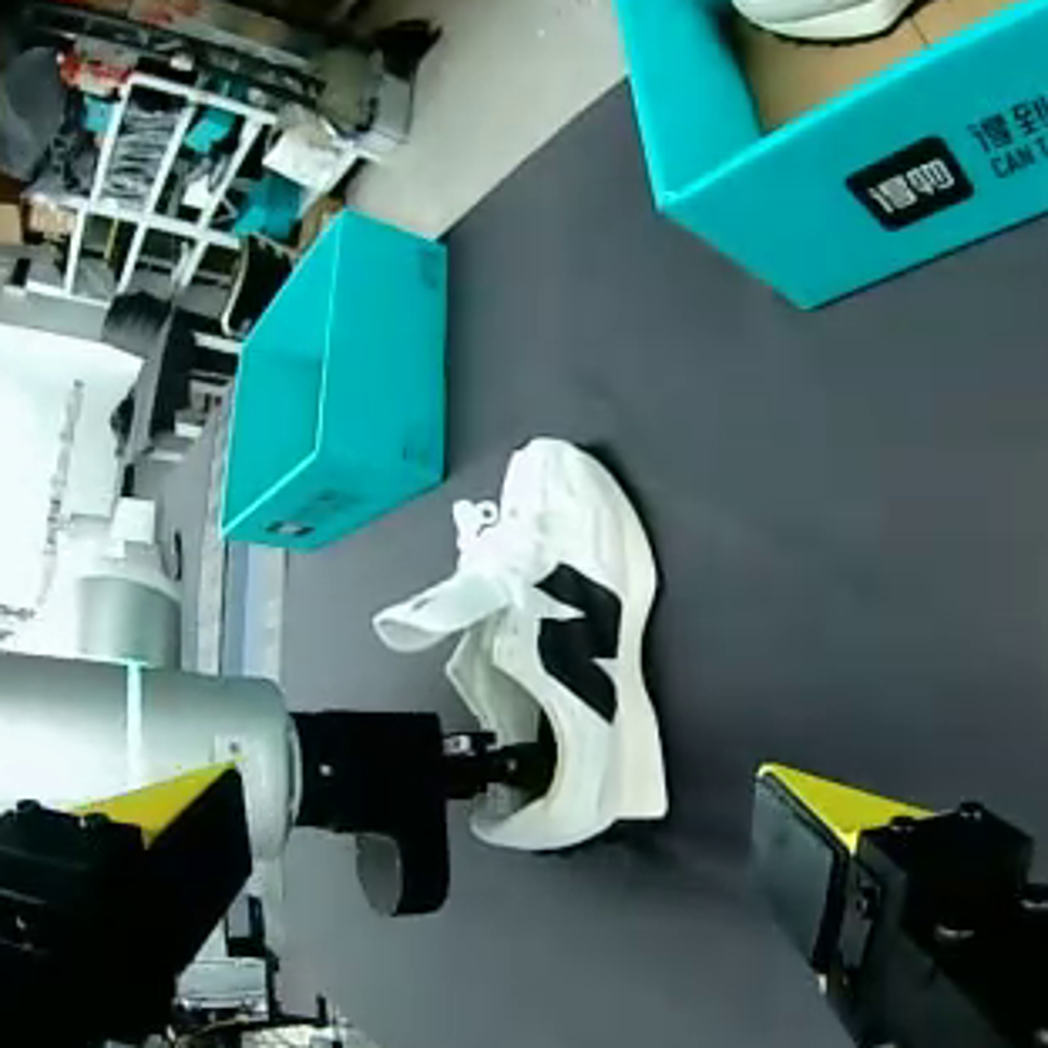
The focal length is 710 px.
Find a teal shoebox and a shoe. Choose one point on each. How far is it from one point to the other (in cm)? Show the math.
Teal shoebox: at (895, 166), depth ≈ 26.0 cm
Shoe: at (552, 592), depth ≈ 44.8 cm
Gap across the image ≈ 25.8 cm
Depth gap = 44.8 - 26.0 = 18.8 cm
Total distance = sqrt(gap across the image^2 + depth gap^2) = sqrt(25.8^2 + 18.8^2) = 31.9 cm
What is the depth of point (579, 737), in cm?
40.9
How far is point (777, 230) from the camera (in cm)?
32.0
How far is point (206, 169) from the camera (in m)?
3.301
